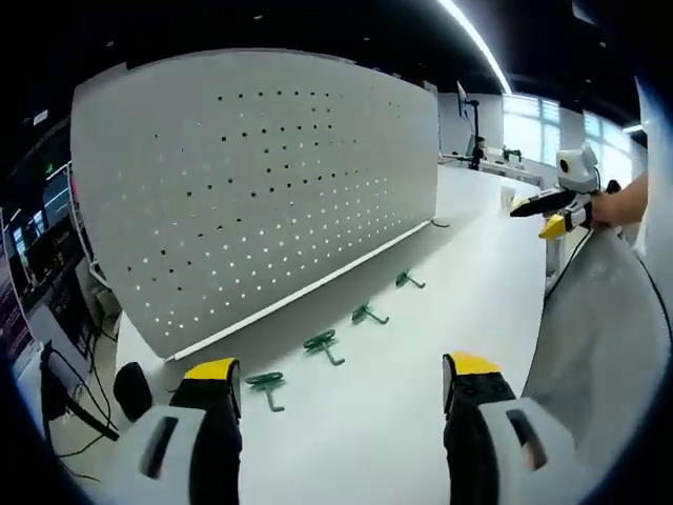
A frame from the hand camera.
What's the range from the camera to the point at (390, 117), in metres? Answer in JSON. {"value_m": 0.358}
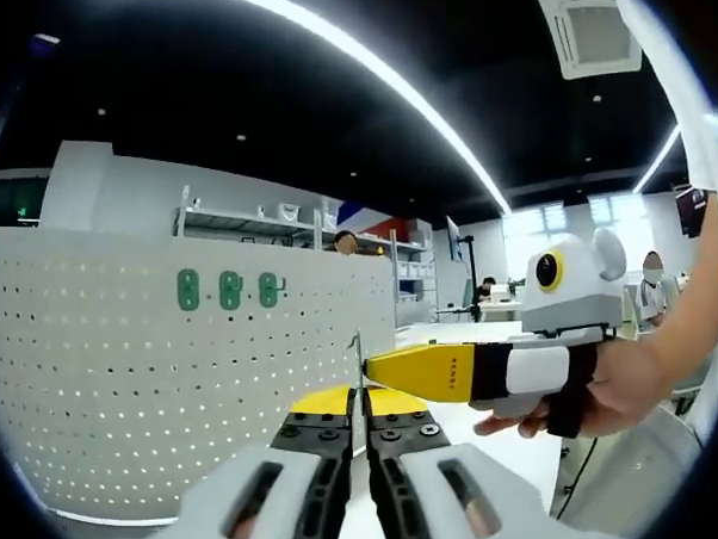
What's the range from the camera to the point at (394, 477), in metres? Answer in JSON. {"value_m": 0.045}
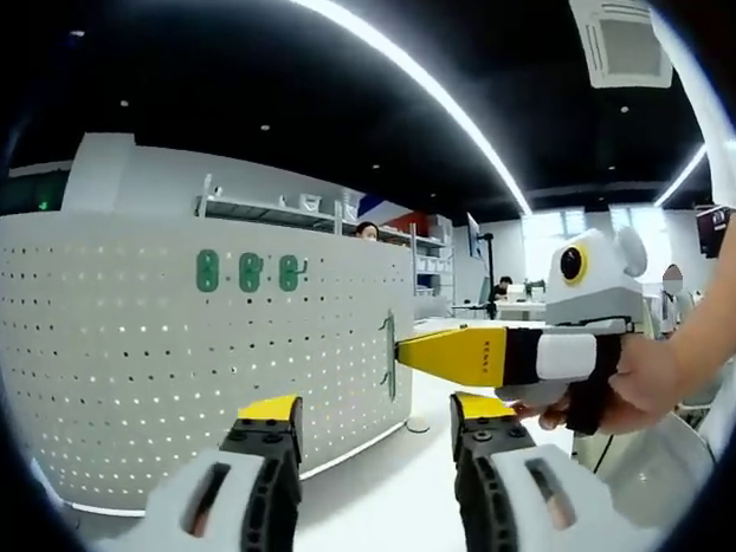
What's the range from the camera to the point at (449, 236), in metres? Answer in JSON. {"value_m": 5.126}
